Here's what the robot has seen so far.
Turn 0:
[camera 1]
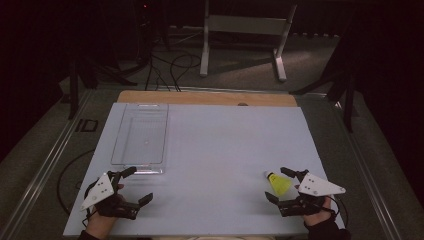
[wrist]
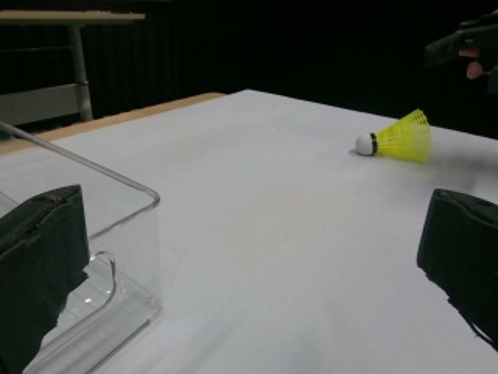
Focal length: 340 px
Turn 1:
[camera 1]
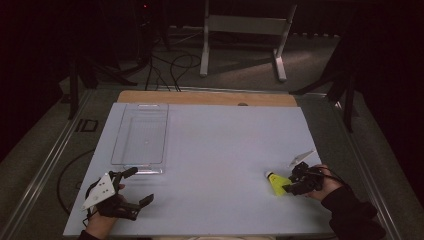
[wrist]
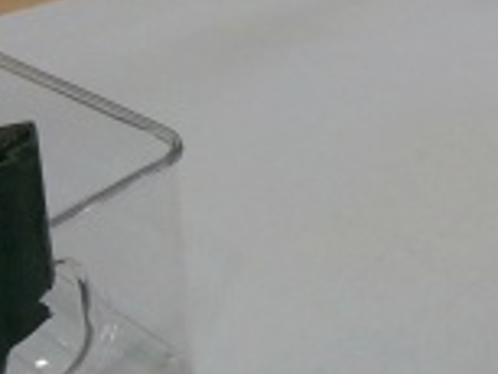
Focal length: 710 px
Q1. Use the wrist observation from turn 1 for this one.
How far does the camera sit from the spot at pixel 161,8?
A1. 18.4 inches from the camera.

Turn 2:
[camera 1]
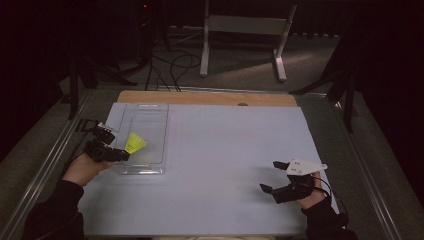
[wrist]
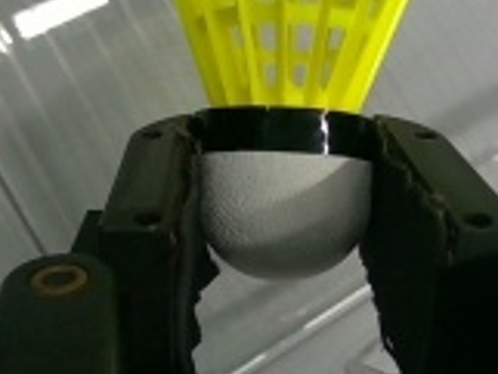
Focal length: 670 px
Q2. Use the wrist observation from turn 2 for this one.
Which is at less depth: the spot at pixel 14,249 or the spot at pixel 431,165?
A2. The spot at pixel 431,165, by the look of it.

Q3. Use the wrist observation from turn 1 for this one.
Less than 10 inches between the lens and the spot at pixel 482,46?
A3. nope

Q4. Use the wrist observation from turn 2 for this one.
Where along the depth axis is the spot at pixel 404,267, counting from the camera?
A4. Roughly 3.5 inches.

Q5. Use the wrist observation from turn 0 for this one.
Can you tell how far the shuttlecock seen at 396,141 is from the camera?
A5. About 17.3 inches.

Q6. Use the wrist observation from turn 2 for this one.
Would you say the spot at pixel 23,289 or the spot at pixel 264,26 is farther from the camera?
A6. The spot at pixel 264,26, by depth.

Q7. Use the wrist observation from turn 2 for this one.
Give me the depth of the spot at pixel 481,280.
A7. Roughly 3.0 inches.

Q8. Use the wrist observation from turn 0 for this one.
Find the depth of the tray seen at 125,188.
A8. It's roughly 7.0 inches from the lens.

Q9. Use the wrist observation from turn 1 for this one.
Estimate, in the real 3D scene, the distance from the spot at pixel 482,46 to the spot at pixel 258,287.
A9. approx 9.9 inches

